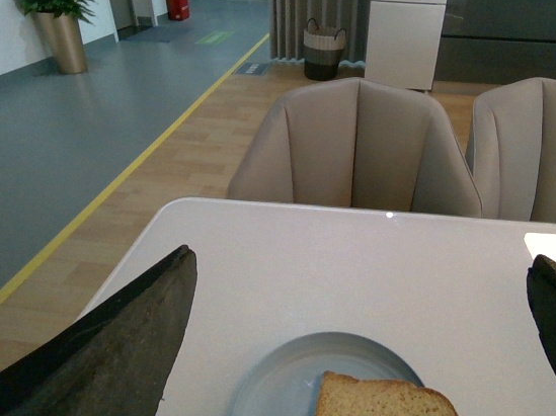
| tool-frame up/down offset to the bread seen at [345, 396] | 31.1cm down. |
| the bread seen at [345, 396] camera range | 39.3cm. |
